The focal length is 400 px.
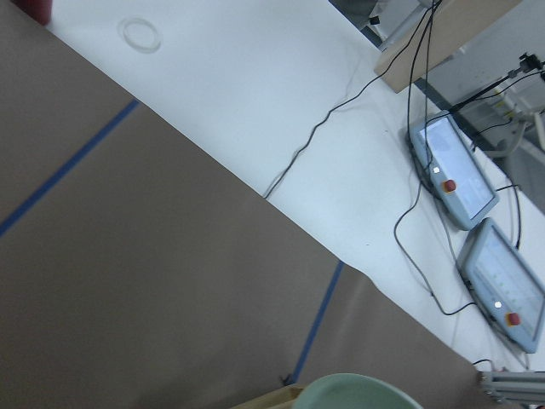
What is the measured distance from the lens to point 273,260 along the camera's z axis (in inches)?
22.49

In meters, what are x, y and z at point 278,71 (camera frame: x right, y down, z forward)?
(0.011, -0.286, 0.836)

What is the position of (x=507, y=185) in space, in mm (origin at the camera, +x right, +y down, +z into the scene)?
(694, -64, 1171)

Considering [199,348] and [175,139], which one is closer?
[199,348]

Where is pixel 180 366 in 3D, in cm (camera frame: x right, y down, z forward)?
(-10.8, 18.6, 46.1)

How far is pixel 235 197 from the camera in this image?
0.572 meters

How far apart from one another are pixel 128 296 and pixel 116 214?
0.099 metres

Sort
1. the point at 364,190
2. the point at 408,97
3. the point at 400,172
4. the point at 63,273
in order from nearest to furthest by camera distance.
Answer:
the point at 63,273 → the point at 364,190 → the point at 400,172 → the point at 408,97

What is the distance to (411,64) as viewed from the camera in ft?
3.132

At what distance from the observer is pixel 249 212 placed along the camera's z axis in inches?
22.71

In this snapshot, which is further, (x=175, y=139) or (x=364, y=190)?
(x=364, y=190)

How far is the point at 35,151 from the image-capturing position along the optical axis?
45.2 cm

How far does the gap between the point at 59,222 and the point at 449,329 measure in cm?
79.4

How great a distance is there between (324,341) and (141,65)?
536 millimetres

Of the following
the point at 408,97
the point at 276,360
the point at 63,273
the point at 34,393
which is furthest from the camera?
the point at 408,97

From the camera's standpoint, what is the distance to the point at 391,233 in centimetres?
86.5

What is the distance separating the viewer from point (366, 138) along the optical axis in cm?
92.0

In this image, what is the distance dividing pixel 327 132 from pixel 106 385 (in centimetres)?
63.6

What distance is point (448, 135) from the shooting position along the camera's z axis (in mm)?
1052

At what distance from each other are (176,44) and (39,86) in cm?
30.5

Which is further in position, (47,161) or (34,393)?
(47,161)

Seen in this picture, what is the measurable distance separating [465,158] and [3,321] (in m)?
1.057

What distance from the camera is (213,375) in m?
0.477
